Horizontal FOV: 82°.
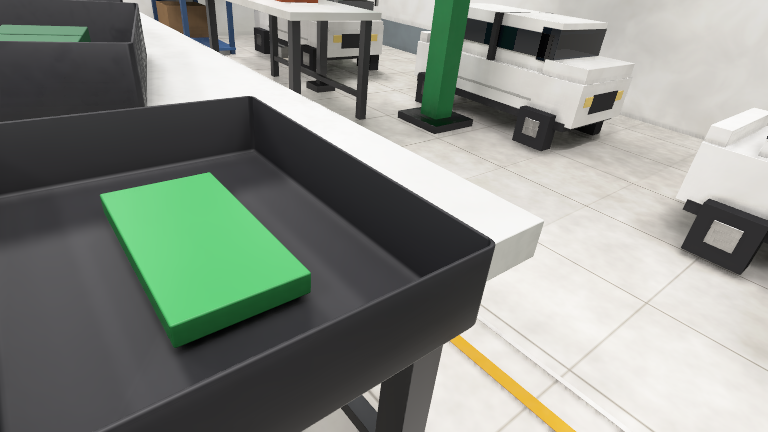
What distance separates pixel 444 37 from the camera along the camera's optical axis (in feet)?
10.668

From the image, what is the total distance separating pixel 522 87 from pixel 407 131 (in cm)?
90.7

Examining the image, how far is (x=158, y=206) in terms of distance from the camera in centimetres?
46.7

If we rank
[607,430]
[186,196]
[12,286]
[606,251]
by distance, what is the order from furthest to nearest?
[606,251]
[607,430]
[186,196]
[12,286]

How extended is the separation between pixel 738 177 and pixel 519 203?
3.227ft

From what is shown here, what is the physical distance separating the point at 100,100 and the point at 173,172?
251mm

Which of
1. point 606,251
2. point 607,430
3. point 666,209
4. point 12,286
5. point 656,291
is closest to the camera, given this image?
point 12,286

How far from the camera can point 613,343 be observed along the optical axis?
5.275 ft

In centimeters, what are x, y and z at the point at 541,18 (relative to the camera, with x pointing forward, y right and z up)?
(315.8, 112.2, 140.7)

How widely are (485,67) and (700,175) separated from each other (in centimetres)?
183.2

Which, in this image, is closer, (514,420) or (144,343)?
(144,343)

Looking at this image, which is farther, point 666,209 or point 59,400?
point 666,209

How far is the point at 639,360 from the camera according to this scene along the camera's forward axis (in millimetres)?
1546

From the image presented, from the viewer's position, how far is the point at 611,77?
315.2cm

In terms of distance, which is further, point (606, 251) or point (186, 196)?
point (606, 251)

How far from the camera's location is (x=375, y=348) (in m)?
0.308

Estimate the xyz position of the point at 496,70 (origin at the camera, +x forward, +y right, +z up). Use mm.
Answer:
(3423, 869, 1124)

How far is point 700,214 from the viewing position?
209.4cm

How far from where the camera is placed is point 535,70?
3.226 m

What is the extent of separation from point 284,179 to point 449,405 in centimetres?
99.3

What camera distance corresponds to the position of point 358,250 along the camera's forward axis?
0.483 m

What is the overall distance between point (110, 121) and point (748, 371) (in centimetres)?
200.6

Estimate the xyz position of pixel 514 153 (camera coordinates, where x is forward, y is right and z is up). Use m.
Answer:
(3.200, 0.942, 0.451)
